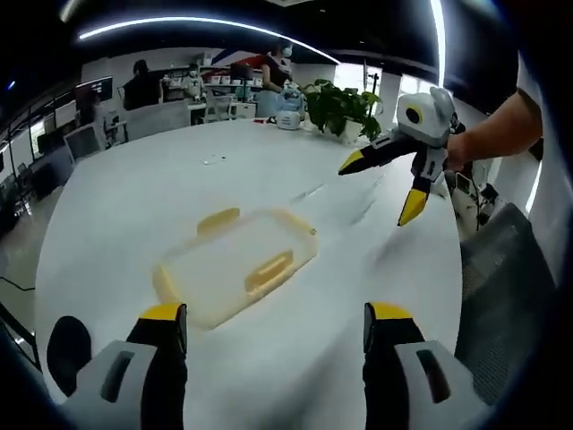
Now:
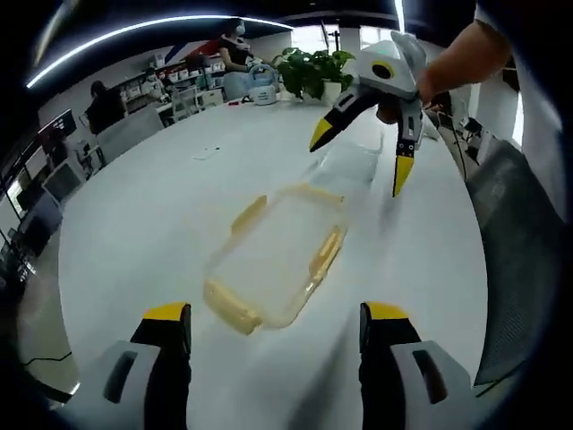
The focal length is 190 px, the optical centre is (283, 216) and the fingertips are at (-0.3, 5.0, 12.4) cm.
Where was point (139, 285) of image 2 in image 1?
[107, 253]
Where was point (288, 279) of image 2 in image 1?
[229, 289]
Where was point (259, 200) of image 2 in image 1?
[229, 210]
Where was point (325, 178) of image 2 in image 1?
[307, 210]
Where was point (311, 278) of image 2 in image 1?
[246, 292]
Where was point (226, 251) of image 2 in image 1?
[189, 247]
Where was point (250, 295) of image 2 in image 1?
[188, 289]
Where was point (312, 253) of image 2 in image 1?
[251, 270]
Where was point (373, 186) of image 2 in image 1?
[355, 228]
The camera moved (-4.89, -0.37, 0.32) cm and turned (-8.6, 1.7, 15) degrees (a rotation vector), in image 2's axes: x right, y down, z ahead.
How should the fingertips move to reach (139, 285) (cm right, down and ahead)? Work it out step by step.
Same point in image 1: (107, 253)
Lens distortion: too large to triangulate
Depth ≈ 17.9 cm
Right of the camera ≈ -18.5 cm
Down from the camera ≈ 8.7 cm
From the fingertips = (right, down, depth) - fingertips = (-18.5, 8.7, 17.9) - (-0.3, 5.0, 12.4) = (-18.2, 3.7, 5.5) cm
Would closing now pinch that exact spot? no
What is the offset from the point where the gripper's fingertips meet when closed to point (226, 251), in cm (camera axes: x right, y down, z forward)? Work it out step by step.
Same point in image 1: (189, 247)
Lens distortion: too large to triangulate
Depth ≈ 21.3 cm
Right of the camera ≈ -6.7 cm
Down from the camera ≈ 4.0 cm
From the fingertips = (right, down, depth) - fingertips = (-6.7, 4.0, 21.3) - (-0.3, 5.0, 12.4) = (-6.4, -1.0, 8.9) cm
Would closing now pinch that exact spot? no
